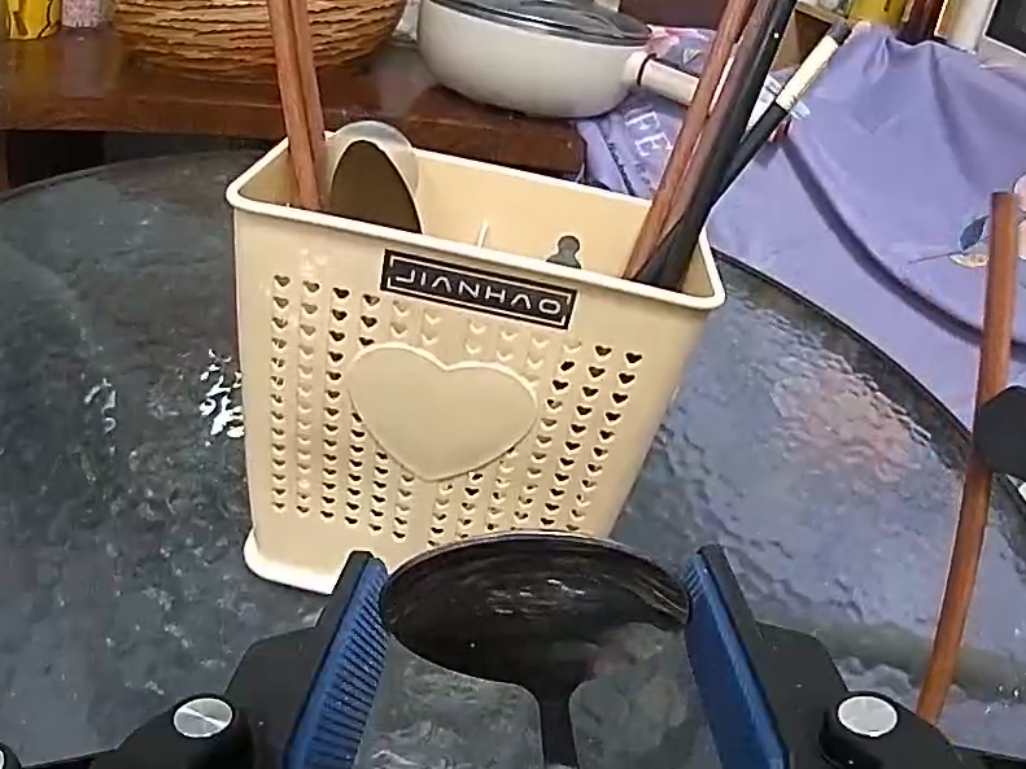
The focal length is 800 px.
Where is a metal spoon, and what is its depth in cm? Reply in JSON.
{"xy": [538, 604], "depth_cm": 11.4}
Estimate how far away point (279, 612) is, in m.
0.280
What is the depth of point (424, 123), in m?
0.826
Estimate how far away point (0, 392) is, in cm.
33.4
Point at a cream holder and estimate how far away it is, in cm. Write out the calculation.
Position in the image: (471, 384)
Endpoints: (242, 371), (692, 348)
Size in pixels = sqrt((692 - 242)^2 + (371 - 348)^2) = 451 px
True size ≈ 13.7 cm
Depth = focal length * true size / size in pixels = 800 * 13.7 / 451 = 24.3 cm
